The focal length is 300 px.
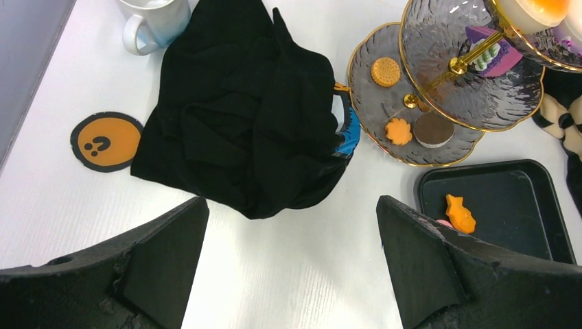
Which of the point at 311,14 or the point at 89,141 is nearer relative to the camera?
the point at 89,141

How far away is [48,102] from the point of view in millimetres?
384

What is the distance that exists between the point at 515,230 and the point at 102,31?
69.6cm

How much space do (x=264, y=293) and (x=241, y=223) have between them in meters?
0.095

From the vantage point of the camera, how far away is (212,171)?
365 mm

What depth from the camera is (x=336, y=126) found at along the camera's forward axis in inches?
13.45

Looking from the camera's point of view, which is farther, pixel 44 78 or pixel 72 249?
pixel 44 78

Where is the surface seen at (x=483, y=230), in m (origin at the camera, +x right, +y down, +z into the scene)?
(0.294, 0.102, 0.460)

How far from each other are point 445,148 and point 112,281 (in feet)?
1.567

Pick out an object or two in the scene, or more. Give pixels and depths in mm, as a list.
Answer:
- flower cookie [398, 131]: 450 mm
- round cookie [385, 72]: 468 mm
- single stand [367, 99]: 466 mm

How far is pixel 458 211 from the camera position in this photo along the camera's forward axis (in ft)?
1.456

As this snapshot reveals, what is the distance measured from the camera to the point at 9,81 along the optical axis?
14.78 inches

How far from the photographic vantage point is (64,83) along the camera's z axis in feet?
1.289

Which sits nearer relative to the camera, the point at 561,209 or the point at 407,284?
the point at 407,284

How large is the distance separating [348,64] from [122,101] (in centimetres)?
32.1

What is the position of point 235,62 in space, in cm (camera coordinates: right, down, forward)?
(-8.4, -14.3, 41.1)

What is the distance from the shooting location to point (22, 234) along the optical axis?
0.348 m

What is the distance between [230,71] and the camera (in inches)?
15.97
